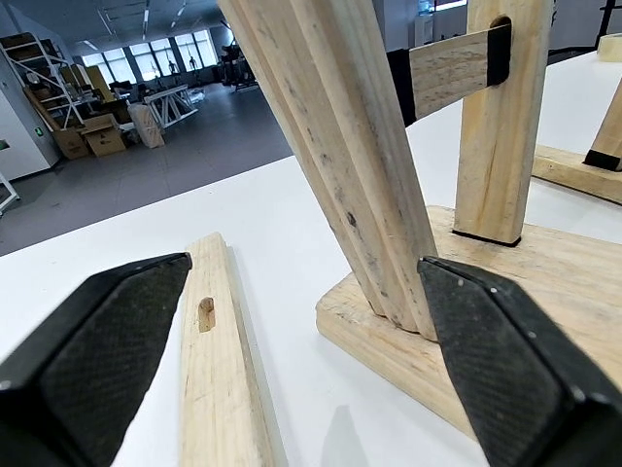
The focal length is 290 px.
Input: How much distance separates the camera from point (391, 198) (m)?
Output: 0.095 metres
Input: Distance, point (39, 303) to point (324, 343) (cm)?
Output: 27.1 centimetres
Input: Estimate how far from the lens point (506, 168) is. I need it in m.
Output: 0.164 metres
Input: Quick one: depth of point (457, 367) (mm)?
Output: 74 millimetres
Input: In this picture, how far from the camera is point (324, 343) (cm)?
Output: 17.8 centimetres
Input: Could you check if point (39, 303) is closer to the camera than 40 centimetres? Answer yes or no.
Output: yes
